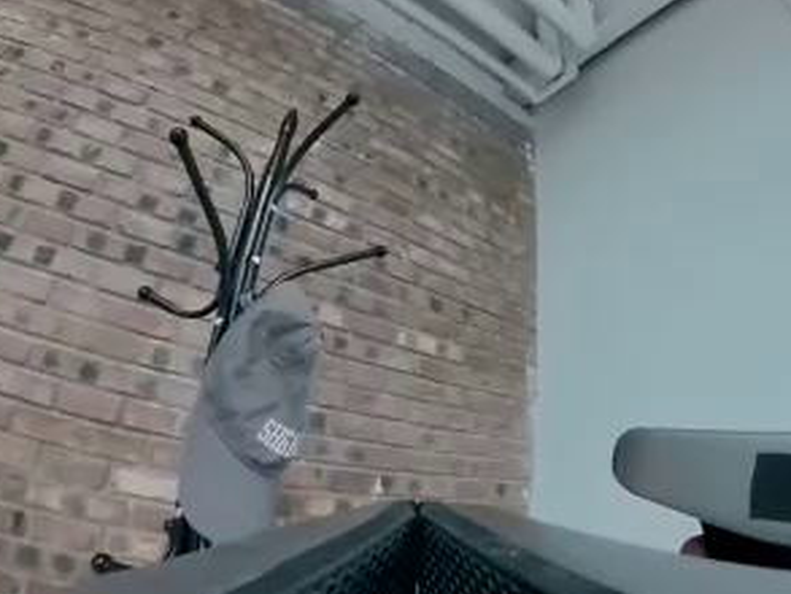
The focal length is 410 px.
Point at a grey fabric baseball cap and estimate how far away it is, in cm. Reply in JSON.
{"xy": [247, 427], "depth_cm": 35.6}
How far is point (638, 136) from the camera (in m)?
1.209
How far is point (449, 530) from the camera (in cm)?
9.1
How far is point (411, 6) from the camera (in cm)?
114.3
